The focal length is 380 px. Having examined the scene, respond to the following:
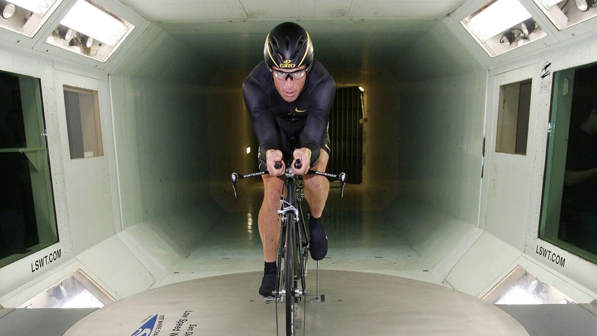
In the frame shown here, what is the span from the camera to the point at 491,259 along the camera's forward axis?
3.53m

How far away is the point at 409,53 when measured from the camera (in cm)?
536

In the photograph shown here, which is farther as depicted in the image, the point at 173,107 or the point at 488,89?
the point at 173,107

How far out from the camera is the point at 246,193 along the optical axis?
9.45 meters

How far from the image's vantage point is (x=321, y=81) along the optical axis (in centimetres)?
240

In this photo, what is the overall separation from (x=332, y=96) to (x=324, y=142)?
30 centimetres

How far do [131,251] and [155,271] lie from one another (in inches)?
13.2

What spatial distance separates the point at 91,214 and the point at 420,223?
4117 mm

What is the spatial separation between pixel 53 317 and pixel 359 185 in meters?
8.74

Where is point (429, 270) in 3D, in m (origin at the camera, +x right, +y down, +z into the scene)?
(1.43, 1.11, 4.12)

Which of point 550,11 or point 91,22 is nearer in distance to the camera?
point 550,11

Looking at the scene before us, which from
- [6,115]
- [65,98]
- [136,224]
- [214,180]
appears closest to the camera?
[6,115]

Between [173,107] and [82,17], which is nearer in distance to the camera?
[82,17]

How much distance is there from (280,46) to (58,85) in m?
2.25

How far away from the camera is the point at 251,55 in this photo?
5910 millimetres

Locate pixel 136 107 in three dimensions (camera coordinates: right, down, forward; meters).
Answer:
(-1.96, -0.72, 4.54)

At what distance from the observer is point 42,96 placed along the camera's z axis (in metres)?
3.04

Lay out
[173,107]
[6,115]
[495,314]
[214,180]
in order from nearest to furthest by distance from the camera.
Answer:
[495,314]
[6,115]
[173,107]
[214,180]

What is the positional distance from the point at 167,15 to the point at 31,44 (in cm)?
121

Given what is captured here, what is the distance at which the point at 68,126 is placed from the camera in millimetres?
3498

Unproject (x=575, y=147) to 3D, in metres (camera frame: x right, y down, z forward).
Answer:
(2.15, -0.16, 2.92)

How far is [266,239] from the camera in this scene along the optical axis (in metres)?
2.53

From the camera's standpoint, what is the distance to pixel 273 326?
219cm
